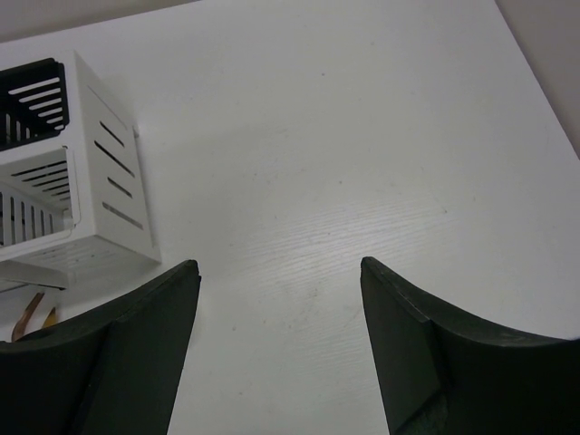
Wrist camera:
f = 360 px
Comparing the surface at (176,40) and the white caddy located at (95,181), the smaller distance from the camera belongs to the white caddy located at (95,181).
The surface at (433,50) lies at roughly 47.7 centimeters from the camera.
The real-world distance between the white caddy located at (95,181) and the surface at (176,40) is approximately 29.0 centimeters.
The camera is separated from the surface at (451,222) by 40.6 centimeters.
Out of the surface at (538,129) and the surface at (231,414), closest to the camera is the surface at (231,414).
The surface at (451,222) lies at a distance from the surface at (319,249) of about 15.5 centimeters.
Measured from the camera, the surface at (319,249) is 40.1 centimeters away.
